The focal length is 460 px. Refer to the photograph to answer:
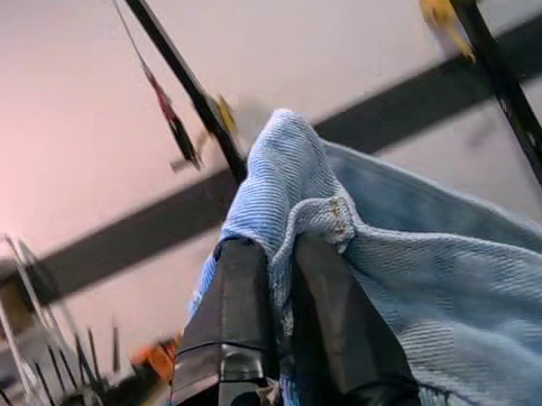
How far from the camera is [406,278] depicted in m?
0.12

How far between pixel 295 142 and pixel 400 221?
0.04 metres

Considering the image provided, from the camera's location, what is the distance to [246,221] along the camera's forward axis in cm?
9.2

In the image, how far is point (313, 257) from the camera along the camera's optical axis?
0.282ft

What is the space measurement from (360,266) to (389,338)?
0.149 feet

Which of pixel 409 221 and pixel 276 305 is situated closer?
pixel 276 305

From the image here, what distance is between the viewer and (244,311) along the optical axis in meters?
0.07

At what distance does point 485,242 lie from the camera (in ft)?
0.40

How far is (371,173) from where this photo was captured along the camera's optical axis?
0.14 m

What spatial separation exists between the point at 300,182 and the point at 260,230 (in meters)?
0.03

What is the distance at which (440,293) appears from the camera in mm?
117

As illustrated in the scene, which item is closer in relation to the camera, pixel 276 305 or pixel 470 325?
pixel 276 305

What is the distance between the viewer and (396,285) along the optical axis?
116 mm

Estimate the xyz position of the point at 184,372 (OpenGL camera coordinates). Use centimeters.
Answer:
(-1.3, -2.6, -6.8)

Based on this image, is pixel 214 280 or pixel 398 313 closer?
pixel 214 280

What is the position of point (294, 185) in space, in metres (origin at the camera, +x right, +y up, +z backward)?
(0.006, 0.004, -0.113)

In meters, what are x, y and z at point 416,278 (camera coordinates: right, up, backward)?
(0.036, -0.019, -0.117)

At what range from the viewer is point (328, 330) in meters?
0.07

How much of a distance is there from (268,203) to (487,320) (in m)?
0.06
